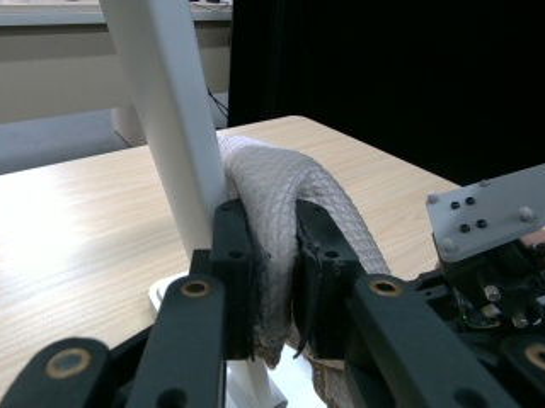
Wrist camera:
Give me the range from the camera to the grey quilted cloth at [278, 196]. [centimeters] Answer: 9.6
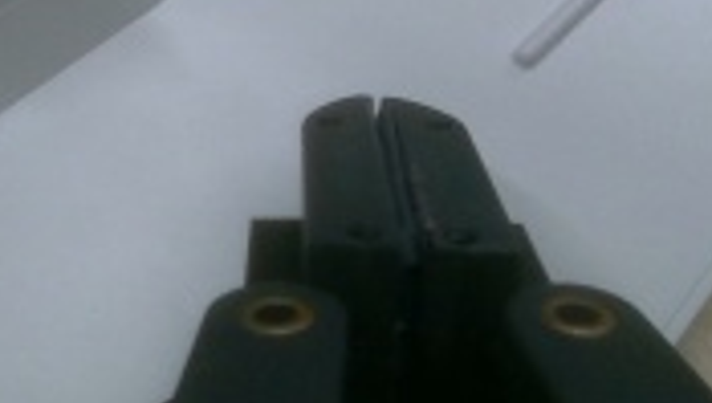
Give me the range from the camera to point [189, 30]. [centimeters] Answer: 13.0
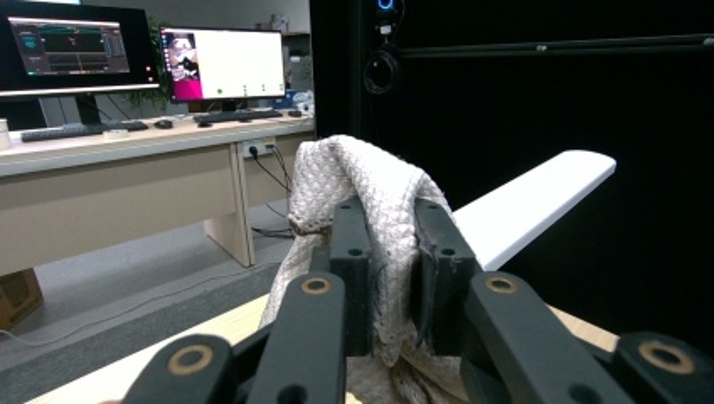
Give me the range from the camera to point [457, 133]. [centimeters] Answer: 137.8
